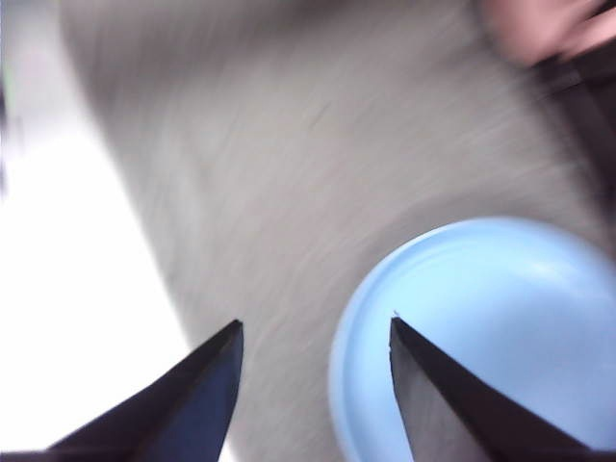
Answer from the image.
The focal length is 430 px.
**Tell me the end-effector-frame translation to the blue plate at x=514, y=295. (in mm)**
Right by 130 millimeters, down by 73 millimeters, forward by 148 millimeters

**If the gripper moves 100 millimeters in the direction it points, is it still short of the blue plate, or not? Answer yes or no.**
Yes

